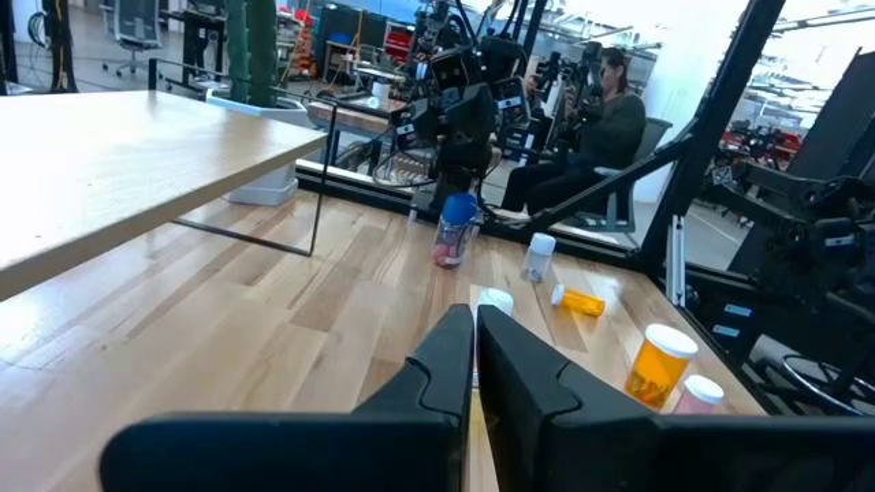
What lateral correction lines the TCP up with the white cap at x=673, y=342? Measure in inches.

Right: 7.9 in.

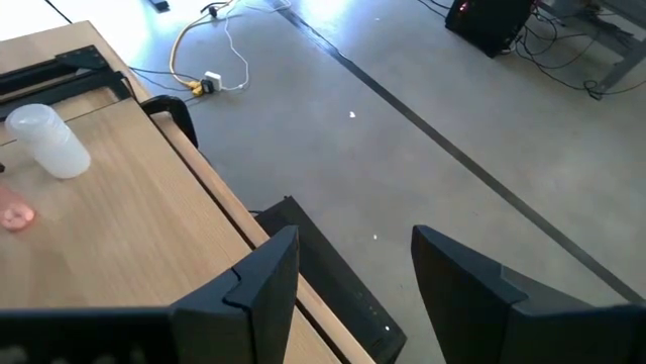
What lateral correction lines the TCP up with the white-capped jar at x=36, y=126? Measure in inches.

Left: 9.2 in.

